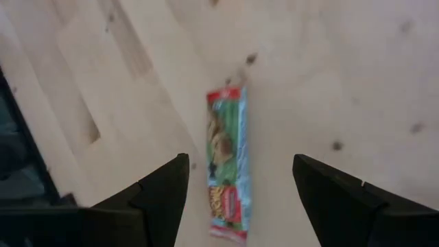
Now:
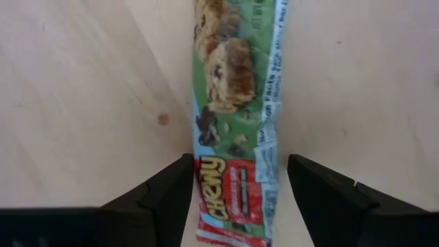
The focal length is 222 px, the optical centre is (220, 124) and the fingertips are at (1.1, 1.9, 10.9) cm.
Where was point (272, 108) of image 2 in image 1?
[242, 162]
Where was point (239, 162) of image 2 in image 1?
[228, 189]
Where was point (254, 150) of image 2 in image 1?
[235, 183]
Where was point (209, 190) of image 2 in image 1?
[214, 204]
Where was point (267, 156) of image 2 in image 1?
[242, 185]
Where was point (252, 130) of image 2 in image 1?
[233, 172]
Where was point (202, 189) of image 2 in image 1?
[211, 203]
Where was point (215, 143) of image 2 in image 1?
[216, 178]
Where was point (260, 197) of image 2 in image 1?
[240, 207]
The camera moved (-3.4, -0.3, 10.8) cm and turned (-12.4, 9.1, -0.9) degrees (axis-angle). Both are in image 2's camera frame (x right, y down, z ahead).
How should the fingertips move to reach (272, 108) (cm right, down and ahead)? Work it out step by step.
Same point in image 1: (242, 162)
Lens distortion: small
Without the rotation = (242, 162) rotated by (12.4, -9.1, 0.9) degrees = (206, 114)
Shift in x = 206 - 272 = -66 px
Pixels from centre = 206 - 220 = -14 px
Depth = (focal length * move right - pixels from centre * move ahead) / shift = (222 * (-3.4) - (-14) * 10.8) / (-66) = (-754.8 - (-151.2)) / (-66) = -603.6 / (-66) = 9.1 cm
Right of the camera = (x - centre x) * depth / focal length = (272 - 220) * 9.1 / 222 = 2.1 cm
Down from the camera = (y - centre y) * depth / focal length = (108 - 124) * 9.1 / 222 = -0.7 cm
From the fingertips = (right, down, depth) - fingertips = (2.1, -0.7, 9.1) - (1.1, 1.9, 10.9) = (1.0, -2.6, -1.8) cm
Between the fingers? no
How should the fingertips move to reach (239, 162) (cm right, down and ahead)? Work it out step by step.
Same point in image 1: (228, 189)
Lens distortion: small
Without the rotation = (228, 189) rotated by (12.4, -9.1, 0.9) degrees = (192, 139)
Shift in x = 192 - 239 = -47 px
Pixels from centre = 192 - 220 = -28 px
Depth = (focal length * move right - pixels from centre * move ahead) / shift = (222 * (-3.4) - (-28) * 10.8) / (-47) = (-754.8 - (-302.4)) / (-47) = -452.4 / (-47) = 9.6 cm
Right of the camera = (x - centre x) * depth / focal length = (239 - 220) * 9.6 / 222 = 0.8 cm
Down from the camera = (y - centre y) * depth / focal length = (162 - 124) * 9.6 / 222 = 1.6 cm
From the fingertips = (right, down, depth) - fingertips = (0.8, 1.6, 9.6) - (1.1, 1.9, 10.9) = (-0.3, -0.3, -1.3) cm
Between the fingers? yes
